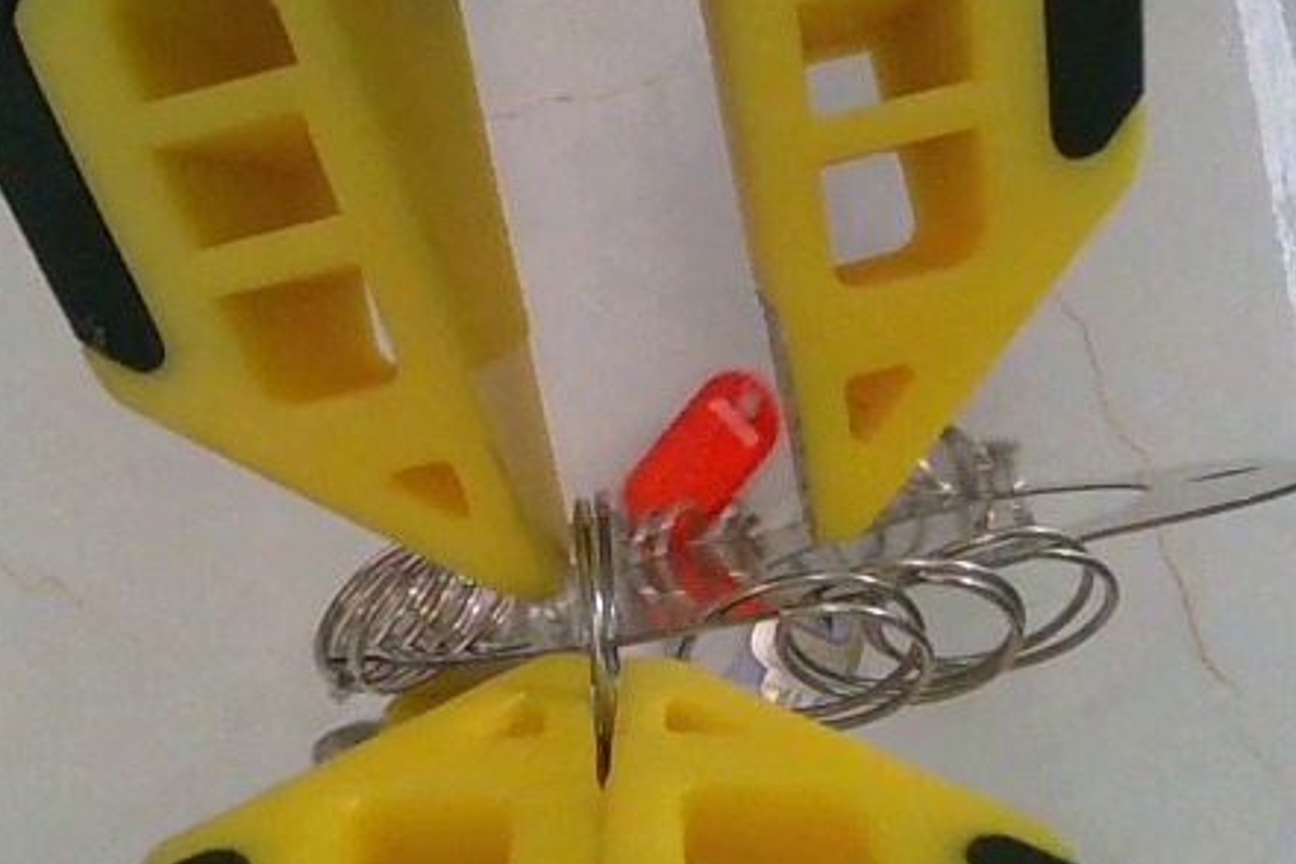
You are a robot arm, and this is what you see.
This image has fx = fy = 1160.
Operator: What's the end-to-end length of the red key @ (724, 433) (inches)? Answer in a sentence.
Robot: The maximum extent of the red key @ (724, 433) is roughly 1.5 inches.
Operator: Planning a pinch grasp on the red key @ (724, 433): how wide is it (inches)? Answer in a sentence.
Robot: The width of the red key @ (724, 433) is 0.8 inches.
